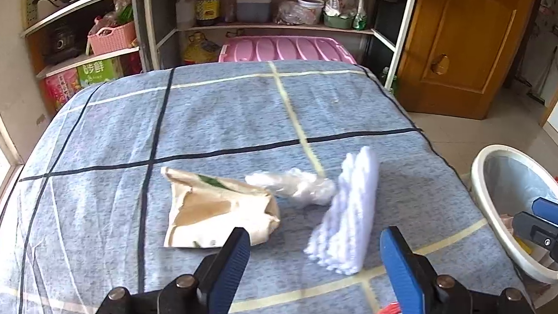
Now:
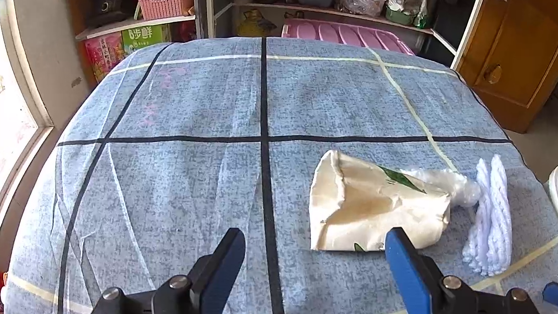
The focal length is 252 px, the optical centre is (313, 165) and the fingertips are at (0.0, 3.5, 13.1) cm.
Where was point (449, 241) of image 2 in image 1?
[299, 240]
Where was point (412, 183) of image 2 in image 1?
[227, 187]
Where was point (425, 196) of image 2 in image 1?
[246, 197]
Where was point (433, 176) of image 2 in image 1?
[273, 178]
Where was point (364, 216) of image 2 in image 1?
[206, 218]
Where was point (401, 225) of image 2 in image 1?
[241, 225]
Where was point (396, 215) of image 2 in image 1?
[234, 216]
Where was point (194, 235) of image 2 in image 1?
[96, 239]
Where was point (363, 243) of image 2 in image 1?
[200, 241]
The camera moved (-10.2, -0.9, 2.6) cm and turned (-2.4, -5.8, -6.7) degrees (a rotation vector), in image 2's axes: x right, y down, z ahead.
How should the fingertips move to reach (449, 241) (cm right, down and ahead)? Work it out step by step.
Same point in image 1: (299, 240)
Lens distortion: too large to triangulate
Estimated depth ≈ 16.6 cm
Right of the camera ≈ 10.4 cm
Down from the camera ≈ 5.8 cm
From the fingertips = (right, down, depth) - fingertips = (10.4, 5.8, 16.6) - (0.0, 3.5, 13.1) = (10.4, 2.3, 3.5) cm
Between the fingers? no
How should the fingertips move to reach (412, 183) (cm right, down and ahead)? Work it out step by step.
Same point in image 1: (227, 187)
Lens distortion: small
With the camera's turn undone = (227, 187) rotated by (2.4, 5.8, 6.7) degrees = (253, 168)
Parallax in x = 253 - 412 = -159 px
Pixels from centre = 253 - 313 = -60 px
Depth = (focal length * move right - pixels from centre * move ahead) / parallax = (252 * (-10.2) - (-60) * 2.6) / (-159) = (-2570.4 - (-156)) / (-159) = -2414.4 / (-159) = 15.2 cm
Right of the camera ≈ 6.3 cm
Down from the camera ≈ 1.2 cm
From the fingertips = (right, down, depth) - fingertips = (6.3, 1.2, 15.2) - (0.0, 3.5, 13.1) = (6.3, -2.3, 2.1) cm
Between the fingers? no
